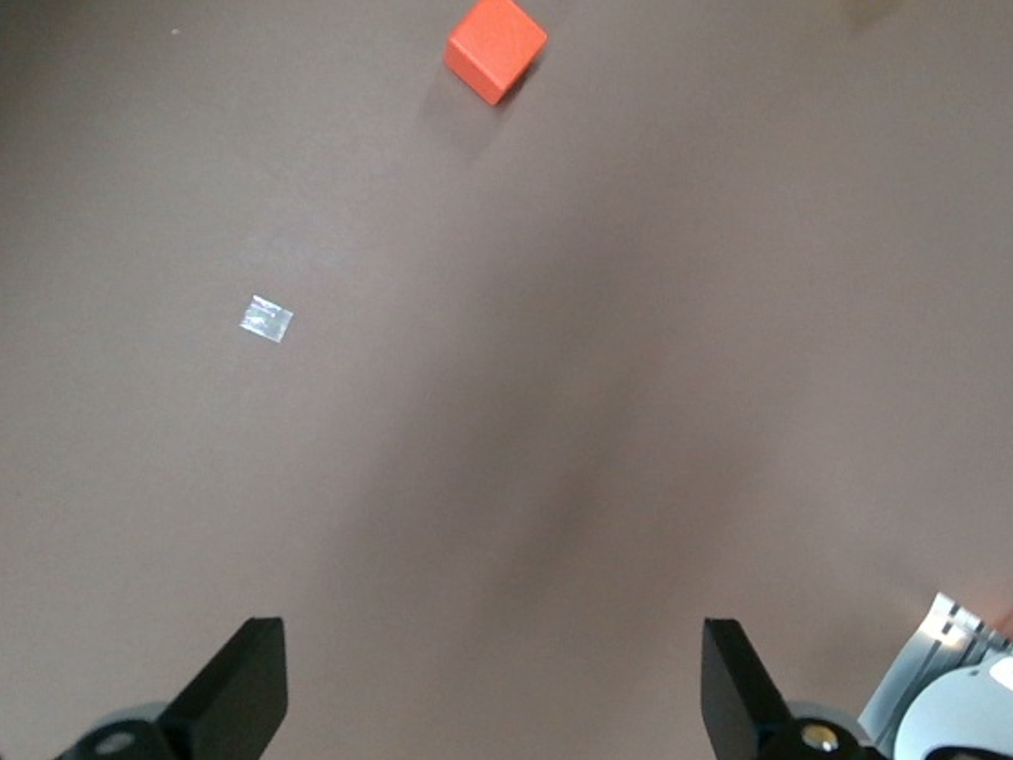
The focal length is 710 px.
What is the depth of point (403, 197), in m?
0.51
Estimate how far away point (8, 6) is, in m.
0.44
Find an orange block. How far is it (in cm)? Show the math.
Position in the image: (496, 41)
Endpoints: (464, 78), (523, 11)
Span in the image = √((523 - 464)² + (78 - 11)²) = 89 px
Real span ≈ 5.9 cm
Depth = focal length × real span / span in the image = 710 × 5.9 / 89 = 47.1 cm
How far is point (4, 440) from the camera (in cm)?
46.9
